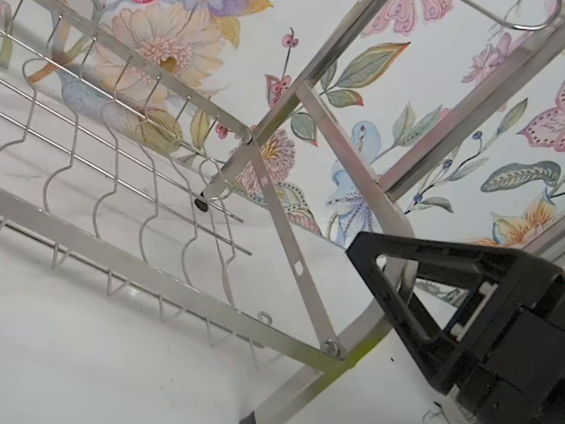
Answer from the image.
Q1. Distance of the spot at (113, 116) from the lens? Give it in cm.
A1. 54.3 cm, roughly.

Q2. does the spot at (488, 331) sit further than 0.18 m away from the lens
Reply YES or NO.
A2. YES

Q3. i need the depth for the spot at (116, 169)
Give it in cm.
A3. It's about 44.7 cm away.

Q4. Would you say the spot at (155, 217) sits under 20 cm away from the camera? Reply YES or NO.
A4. NO

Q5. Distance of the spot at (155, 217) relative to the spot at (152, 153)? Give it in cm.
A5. The distance is about 10.8 cm.

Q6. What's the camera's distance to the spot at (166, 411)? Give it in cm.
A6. 30.8 cm, roughly.

